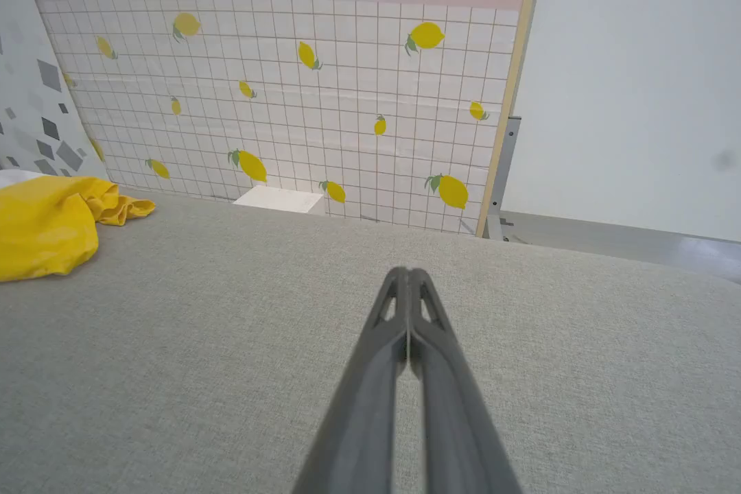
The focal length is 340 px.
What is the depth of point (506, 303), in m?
0.314
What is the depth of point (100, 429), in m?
0.202
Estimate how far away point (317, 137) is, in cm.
89.0
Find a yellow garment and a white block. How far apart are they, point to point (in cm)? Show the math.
Yellow garment: pixel (25, 227), depth ≈ 32.3 cm
White block: pixel (269, 197), depth ≈ 96.4 cm
Offset across the image ≈ 11.8 cm
Depth offset = 96.4 - 32.3 = 64.1 cm
Total distance = sqrt(offset across the image^2 + depth offset^2) = sqrt(11.8^2 + 64.1^2) = 65.2 cm
